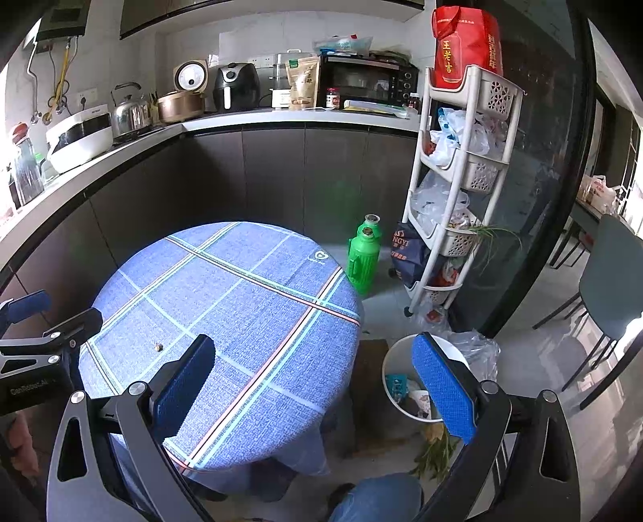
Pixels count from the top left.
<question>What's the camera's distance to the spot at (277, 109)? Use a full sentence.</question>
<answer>The estimated depth of the spot at (277, 109) from the camera is 1056 millimetres.</answer>
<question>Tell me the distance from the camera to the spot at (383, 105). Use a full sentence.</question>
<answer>The picture puts the spot at (383, 105) at a depth of 1051 millimetres.</answer>
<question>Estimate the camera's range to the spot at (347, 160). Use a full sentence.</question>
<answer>The spot at (347, 160) sits 1116 millimetres from the camera.</answer>
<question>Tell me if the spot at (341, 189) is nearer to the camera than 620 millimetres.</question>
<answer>Nope</answer>
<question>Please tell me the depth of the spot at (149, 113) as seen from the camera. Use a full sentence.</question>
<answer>The spot at (149, 113) is at a depth of 859 millimetres.</answer>
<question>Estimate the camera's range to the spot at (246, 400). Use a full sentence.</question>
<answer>The picture puts the spot at (246, 400) at a depth of 284 millimetres.</answer>
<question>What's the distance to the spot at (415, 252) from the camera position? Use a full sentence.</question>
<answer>The spot at (415, 252) lies at roughly 1000 millimetres from the camera.</answer>
